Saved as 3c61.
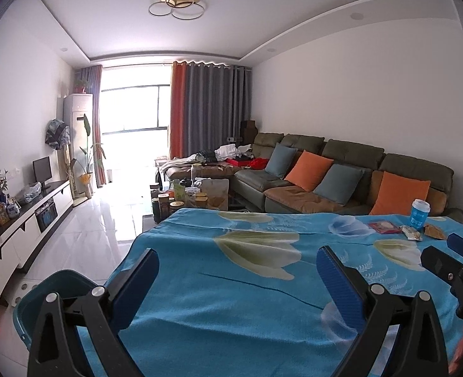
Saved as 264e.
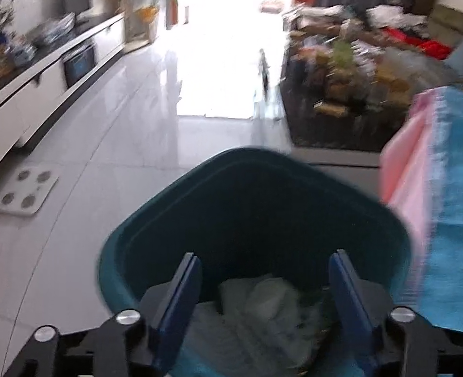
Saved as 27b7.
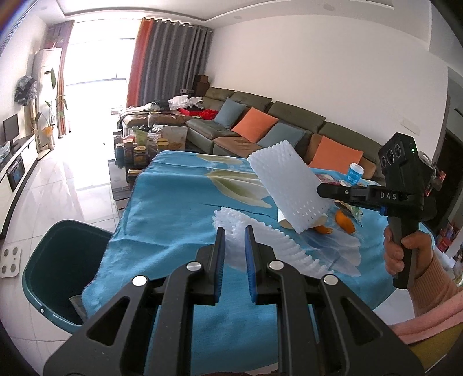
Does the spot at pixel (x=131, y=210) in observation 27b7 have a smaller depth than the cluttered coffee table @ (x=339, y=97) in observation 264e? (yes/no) yes
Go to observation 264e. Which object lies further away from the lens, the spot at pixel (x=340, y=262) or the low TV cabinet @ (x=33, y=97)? low TV cabinet @ (x=33, y=97)
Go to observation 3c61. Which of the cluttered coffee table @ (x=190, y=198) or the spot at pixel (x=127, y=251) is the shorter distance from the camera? cluttered coffee table @ (x=190, y=198)
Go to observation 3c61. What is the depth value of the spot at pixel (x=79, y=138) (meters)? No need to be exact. 2.5
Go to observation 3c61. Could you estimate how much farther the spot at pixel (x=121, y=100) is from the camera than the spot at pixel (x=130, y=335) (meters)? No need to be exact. 3.1
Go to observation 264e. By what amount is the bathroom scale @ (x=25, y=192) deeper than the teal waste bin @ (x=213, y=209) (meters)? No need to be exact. 0.9
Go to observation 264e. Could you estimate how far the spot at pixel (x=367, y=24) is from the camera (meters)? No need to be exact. 2.3
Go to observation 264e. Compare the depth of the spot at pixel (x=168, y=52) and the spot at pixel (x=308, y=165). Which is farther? spot at pixel (x=168, y=52)
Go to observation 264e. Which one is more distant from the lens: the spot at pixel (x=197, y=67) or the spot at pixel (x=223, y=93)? spot at pixel (x=197, y=67)
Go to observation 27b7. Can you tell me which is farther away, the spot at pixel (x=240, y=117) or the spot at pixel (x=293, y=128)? spot at pixel (x=240, y=117)
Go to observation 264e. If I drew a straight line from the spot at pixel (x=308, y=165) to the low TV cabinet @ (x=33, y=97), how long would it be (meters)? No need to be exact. 1.7
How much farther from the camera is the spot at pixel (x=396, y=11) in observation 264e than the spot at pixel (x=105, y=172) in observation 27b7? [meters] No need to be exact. 0.7
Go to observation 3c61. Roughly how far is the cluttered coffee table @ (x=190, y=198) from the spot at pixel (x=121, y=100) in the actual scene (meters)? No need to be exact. 3.5
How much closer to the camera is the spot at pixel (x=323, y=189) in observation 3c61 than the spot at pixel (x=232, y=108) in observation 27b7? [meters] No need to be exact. 0.7
